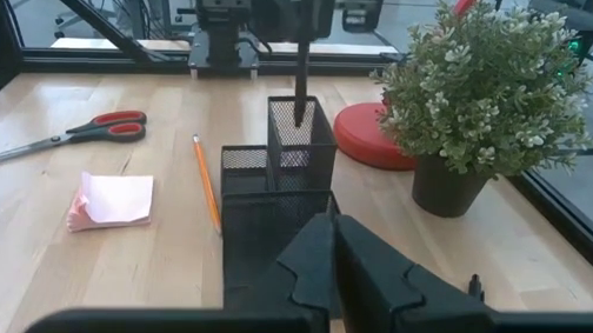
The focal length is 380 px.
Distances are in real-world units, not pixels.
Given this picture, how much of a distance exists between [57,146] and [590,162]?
8.520ft

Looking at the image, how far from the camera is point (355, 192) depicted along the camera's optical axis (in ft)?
1.472

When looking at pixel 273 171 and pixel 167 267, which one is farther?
pixel 273 171

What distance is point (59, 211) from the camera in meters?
0.382

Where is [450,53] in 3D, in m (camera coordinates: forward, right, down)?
(0.310, 0.125, -0.092)

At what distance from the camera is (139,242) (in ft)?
1.169

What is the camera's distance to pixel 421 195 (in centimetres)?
42.9

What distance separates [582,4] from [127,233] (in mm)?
4090

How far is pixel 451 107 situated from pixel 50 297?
1.194 ft

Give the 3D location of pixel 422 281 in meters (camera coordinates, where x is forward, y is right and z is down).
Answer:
(0.067, 0.022, 0.020)

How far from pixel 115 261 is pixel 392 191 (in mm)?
307

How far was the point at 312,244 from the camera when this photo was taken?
84 mm

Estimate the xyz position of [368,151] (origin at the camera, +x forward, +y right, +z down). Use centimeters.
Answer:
(49.0, 9.3, -2.0)

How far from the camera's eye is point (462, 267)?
365 mm

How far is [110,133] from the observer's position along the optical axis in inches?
19.36

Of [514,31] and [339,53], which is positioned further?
[339,53]

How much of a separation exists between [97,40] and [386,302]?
0.835 m

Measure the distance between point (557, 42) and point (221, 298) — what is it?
34.7 cm

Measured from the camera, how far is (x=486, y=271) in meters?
0.363

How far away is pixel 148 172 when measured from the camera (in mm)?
448

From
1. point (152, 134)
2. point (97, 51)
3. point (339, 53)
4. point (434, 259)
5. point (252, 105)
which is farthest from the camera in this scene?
point (339, 53)

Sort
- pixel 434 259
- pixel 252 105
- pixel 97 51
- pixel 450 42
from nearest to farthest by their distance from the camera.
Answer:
pixel 450 42, pixel 434 259, pixel 252 105, pixel 97 51

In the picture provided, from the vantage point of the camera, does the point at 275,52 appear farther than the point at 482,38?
Yes
